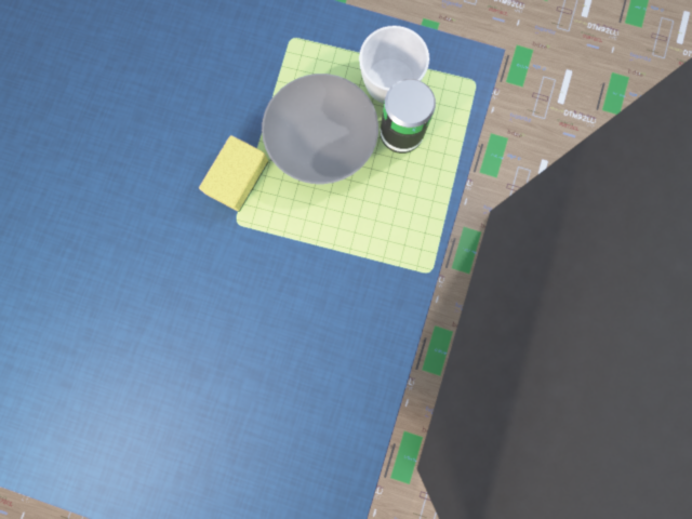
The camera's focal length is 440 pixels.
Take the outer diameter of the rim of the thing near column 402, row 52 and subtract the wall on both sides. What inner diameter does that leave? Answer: 10.2 cm
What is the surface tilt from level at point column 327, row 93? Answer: 40 degrees
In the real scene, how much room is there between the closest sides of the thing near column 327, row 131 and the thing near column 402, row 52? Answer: 1.1 cm
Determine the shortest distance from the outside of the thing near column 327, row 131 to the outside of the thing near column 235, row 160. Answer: 0.7 cm
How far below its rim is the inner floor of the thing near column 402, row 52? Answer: 6.5 cm
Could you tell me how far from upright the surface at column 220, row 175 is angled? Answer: 90 degrees
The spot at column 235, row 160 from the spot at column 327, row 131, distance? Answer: 16.0 cm
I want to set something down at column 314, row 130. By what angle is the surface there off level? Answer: 0 degrees
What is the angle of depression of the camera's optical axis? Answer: 82 degrees
